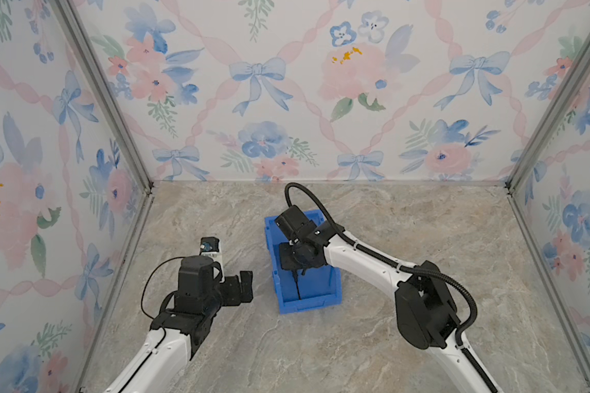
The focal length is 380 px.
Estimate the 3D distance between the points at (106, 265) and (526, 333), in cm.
108.1
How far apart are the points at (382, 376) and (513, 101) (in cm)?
79.8
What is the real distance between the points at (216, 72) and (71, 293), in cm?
63.4
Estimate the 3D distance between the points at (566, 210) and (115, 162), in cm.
124.7
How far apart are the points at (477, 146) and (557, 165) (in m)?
0.21
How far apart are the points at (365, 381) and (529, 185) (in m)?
0.80
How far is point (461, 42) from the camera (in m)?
0.92
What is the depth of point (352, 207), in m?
1.17
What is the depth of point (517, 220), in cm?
114.3
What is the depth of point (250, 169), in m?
1.22
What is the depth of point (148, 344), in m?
0.56
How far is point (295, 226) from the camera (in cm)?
81.3
